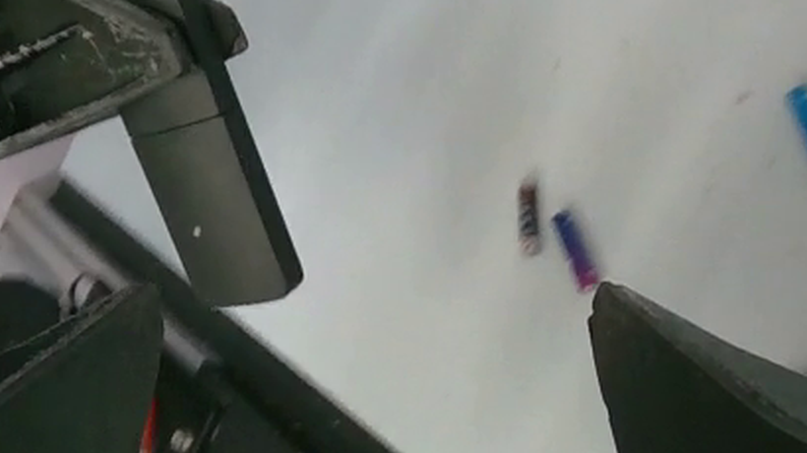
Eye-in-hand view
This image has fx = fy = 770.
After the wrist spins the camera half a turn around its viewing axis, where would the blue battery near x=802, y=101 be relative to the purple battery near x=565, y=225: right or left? left
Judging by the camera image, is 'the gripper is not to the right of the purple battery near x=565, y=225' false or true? true
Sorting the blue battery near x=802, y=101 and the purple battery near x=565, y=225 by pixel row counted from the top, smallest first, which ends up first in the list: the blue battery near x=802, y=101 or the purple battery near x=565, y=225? the blue battery
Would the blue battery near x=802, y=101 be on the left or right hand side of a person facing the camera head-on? left
